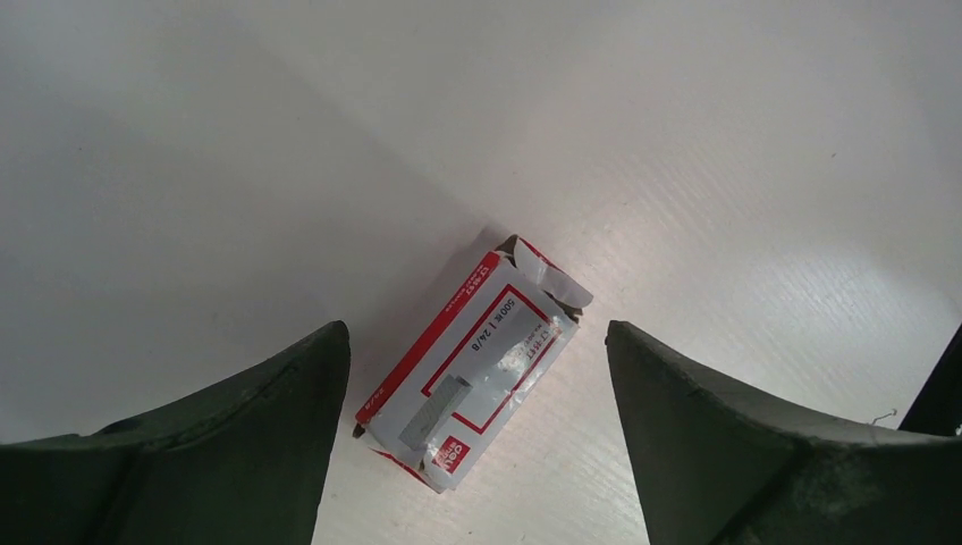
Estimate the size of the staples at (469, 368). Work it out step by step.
Actual size ~ 8.0 cm
Edges: (397, 462), (552, 264)
Size in the image = sqrt((552 - 397)**2 + (462 - 264)**2) = 251 px
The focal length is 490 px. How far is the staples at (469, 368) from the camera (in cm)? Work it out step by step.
Depth = focal length * actual size / size in the image = 490 * 8.0 / 251 = 15.6 cm
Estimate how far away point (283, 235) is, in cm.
14.4
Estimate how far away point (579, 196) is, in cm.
17.5
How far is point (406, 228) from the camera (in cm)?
15.6
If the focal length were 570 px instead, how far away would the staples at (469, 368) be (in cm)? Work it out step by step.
Depth = focal length * actual size / size in the image = 570 * 8.0 / 251 = 18.2 cm
